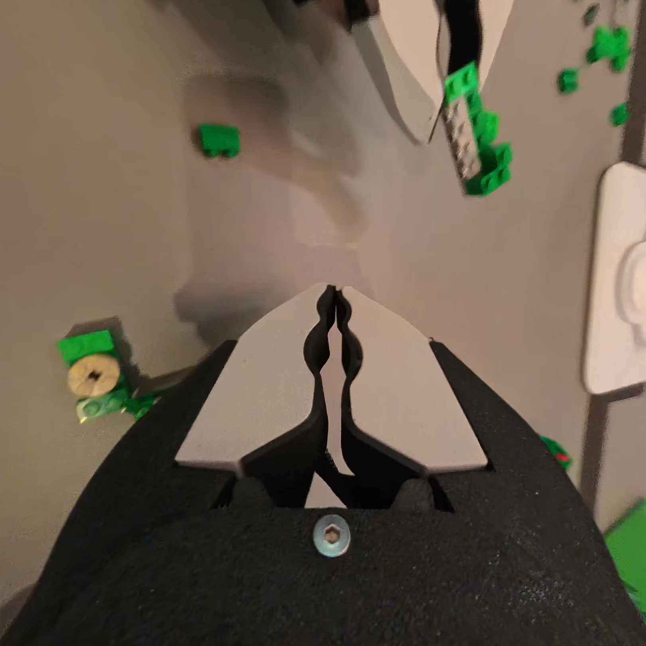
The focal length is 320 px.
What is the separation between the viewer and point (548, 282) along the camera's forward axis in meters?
0.27

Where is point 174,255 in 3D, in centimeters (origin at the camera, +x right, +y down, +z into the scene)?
(-6.7, -3.1, 14.8)

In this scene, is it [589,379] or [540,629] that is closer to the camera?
[540,629]

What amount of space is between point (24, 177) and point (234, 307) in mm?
91

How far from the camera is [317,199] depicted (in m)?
0.17

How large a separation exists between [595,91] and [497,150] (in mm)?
253

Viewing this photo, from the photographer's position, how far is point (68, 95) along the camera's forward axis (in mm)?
125

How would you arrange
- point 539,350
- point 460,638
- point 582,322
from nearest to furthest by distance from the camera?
point 460,638
point 539,350
point 582,322

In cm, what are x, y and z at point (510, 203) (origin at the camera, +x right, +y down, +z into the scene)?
(14.4, -9.3, 23.8)

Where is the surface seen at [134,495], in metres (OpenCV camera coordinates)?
(-0.034, 0.031, 0.060)

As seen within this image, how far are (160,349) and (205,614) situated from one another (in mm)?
125

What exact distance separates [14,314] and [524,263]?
12.30 inches

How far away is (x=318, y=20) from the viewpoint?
16.0 centimetres

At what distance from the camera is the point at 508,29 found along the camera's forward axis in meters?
0.21

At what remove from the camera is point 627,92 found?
28.8 centimetres

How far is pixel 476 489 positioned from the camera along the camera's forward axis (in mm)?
59

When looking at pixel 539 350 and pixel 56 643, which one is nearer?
pixel 56 643

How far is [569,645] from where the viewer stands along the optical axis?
40mm

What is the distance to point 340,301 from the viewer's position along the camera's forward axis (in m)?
0.12

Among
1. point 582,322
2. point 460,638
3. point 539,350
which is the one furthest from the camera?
point 582,322

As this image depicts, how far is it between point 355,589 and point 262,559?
0.01 metres

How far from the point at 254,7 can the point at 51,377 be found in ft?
0.61

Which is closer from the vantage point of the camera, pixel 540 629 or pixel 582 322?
pixel 540 629
